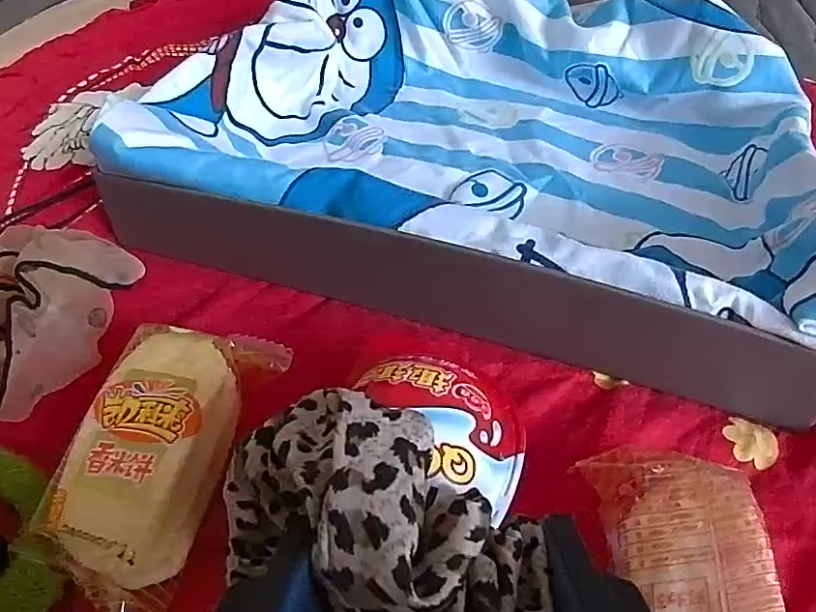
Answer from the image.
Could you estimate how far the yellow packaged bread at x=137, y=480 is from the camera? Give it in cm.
The estimated depth of the yellow packaged bread at x=137, y=480 from the camera is 14 centimetres.
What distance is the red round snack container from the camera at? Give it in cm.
From where the picture was taken, the red round snack container is about 14 centimetres away.
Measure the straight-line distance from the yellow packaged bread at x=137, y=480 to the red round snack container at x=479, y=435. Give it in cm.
The segment joining the yellow packaged bread at x=137, y=480 and the red round snack container at x=479, y=435 has a length of 9 centimetres.
